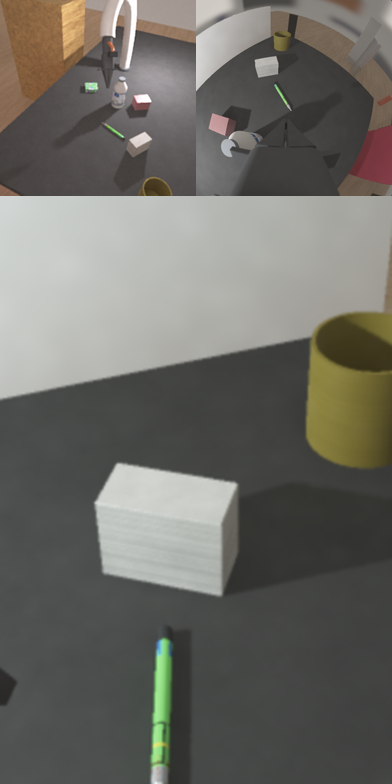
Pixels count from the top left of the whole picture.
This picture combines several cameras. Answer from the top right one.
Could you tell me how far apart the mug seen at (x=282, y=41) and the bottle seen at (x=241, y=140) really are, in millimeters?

roughly 448 millimeters

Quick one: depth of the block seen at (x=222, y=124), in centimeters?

Its depth is about 20.0 centimeters.

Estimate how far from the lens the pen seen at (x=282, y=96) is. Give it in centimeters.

Looks like 32.2 centimeters.

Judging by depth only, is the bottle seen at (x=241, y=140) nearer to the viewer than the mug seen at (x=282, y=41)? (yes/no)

yes

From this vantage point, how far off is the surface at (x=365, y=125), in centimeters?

Somewhere near 33.9 centimeters.

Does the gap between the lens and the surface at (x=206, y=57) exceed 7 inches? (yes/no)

yes

